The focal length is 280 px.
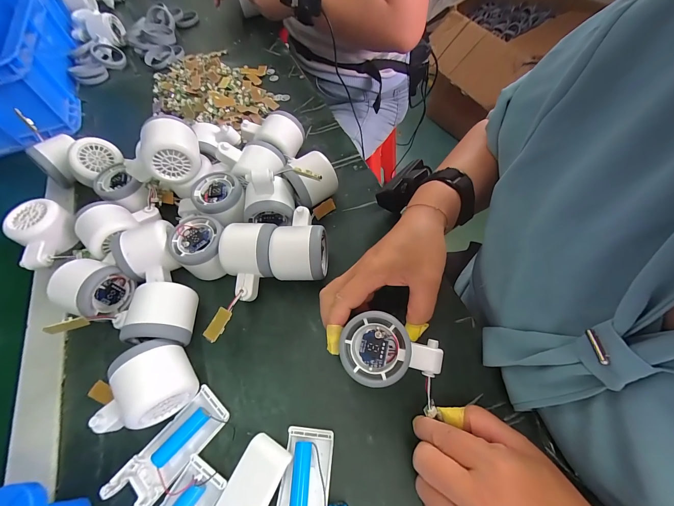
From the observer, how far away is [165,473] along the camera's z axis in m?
0.24

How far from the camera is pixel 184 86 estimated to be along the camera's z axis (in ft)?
1.64

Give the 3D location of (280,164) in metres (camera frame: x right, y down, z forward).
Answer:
(-0.074, -0.115, 0.371)

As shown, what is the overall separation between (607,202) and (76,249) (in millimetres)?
521

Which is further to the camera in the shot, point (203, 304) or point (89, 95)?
point (89, 95)

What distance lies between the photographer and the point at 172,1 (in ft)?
2.63

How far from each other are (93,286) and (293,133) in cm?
29.6

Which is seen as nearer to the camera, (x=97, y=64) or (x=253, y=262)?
(x=253, y=262)

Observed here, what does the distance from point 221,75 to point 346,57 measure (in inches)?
10.90

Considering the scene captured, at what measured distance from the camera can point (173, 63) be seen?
1.828 ft

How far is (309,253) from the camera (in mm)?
299

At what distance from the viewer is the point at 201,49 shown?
668 mm

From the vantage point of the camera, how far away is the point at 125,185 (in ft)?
1.17

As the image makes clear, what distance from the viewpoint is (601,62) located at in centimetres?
19.2

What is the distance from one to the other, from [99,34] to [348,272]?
76.6 cm

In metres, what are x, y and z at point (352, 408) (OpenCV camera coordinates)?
(0.014, 0.143, 0.261)

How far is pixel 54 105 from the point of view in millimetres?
447

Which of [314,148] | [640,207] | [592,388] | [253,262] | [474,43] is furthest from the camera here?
[474,43]

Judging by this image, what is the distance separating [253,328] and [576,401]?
0.927ft

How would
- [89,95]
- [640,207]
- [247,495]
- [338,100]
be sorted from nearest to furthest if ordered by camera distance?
[640,207] < [247,495] < [89,95] < [338,100]

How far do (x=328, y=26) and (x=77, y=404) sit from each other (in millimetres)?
688

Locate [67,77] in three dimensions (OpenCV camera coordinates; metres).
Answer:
(-0.506, -0.330, 0.535)
